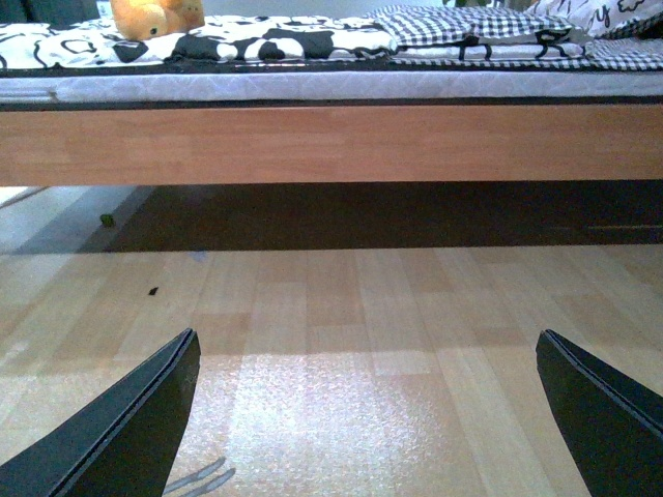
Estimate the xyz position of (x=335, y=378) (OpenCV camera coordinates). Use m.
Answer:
(0.007, 0.245, 0.803)

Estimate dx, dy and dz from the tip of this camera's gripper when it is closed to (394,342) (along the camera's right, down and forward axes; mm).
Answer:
(127, 169, 786)

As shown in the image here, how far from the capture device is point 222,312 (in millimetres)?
971

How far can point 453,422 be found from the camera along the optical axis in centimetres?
70.3

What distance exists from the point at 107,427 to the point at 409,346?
84.7cm

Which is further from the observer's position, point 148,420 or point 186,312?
point 186,312

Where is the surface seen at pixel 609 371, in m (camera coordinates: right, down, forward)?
(0.057, 0.024, 0.083)

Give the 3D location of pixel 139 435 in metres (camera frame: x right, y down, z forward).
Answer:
(-0.036, 0.034, 0.076)

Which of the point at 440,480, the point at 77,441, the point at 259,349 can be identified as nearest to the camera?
the point at 77,441

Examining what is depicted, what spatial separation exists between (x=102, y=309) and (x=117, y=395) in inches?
40.96

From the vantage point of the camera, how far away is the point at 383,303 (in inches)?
38.99

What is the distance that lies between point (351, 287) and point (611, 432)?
96.8 centimetres

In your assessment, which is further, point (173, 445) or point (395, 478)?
point (395, 478)

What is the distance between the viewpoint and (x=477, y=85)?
0.859 meters

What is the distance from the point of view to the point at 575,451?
88 mm

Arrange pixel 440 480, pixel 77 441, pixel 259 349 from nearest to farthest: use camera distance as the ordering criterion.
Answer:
1. pixel 77 441
2. pixel 440 480
3. pixel 259 349

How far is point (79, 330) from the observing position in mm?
917

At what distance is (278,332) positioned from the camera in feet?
3.000

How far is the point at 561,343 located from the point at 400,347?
2.636 ft

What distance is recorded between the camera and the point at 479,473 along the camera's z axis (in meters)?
0.618

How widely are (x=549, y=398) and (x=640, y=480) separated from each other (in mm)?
24

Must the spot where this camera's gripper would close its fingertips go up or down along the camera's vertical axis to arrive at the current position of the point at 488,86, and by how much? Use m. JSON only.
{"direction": "up", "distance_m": 0.373}

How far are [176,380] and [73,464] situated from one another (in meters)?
0.027

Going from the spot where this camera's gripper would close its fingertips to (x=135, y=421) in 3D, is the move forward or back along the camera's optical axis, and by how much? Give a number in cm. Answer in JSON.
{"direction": "back", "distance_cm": 2.6}

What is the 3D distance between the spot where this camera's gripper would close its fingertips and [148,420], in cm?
4.9

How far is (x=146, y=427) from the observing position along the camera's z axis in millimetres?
78

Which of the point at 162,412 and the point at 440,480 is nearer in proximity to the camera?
the point at 162,412
